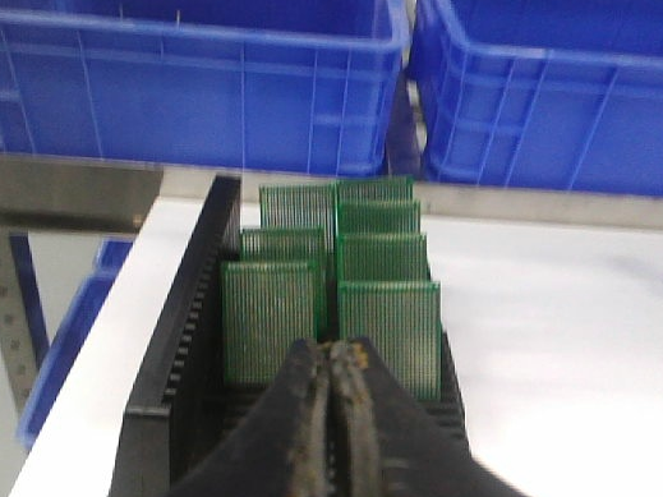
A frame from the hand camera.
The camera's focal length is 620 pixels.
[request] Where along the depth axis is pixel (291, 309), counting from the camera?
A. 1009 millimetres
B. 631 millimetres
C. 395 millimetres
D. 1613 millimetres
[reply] C
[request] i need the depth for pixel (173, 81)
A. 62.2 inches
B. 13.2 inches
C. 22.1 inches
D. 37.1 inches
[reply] C
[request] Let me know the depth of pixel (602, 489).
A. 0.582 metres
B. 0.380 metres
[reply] B
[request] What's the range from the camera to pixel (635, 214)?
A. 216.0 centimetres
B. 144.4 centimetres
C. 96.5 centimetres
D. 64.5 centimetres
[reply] D
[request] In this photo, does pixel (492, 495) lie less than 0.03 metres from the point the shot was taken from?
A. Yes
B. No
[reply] B
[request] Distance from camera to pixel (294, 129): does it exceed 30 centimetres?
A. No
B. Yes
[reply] B
